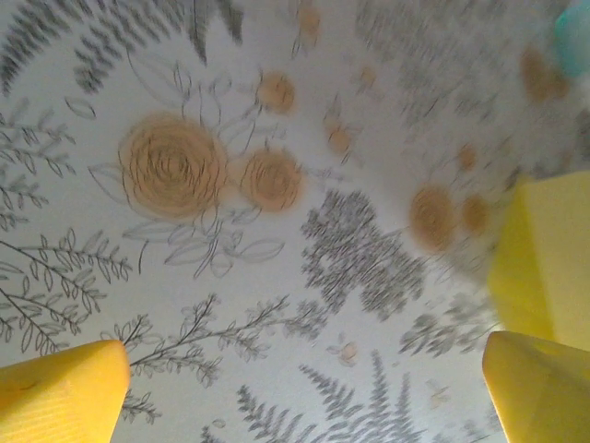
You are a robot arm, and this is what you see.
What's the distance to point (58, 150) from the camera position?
I'd say 11.8 centimeters.
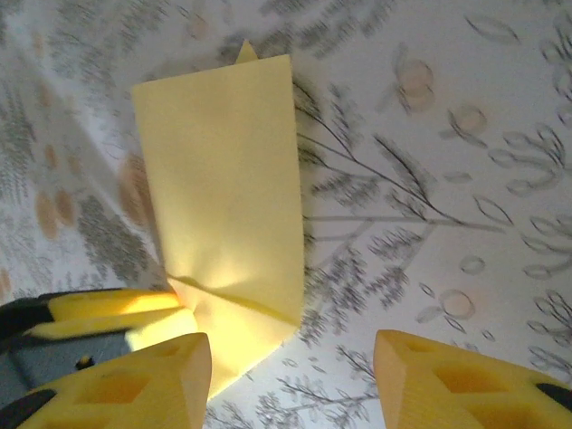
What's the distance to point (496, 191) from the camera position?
I'd say 9.6 centimeters.
